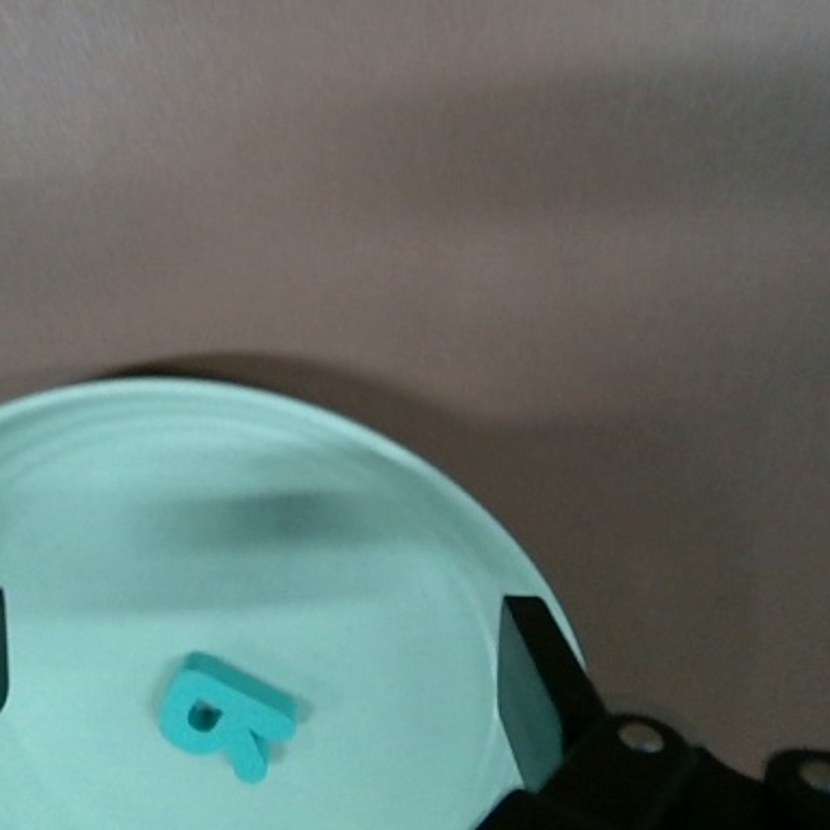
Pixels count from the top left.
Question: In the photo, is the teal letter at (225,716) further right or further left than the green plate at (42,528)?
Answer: right

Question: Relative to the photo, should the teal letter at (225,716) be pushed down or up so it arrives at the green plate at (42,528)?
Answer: up

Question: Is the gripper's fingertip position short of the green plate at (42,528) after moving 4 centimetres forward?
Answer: yes

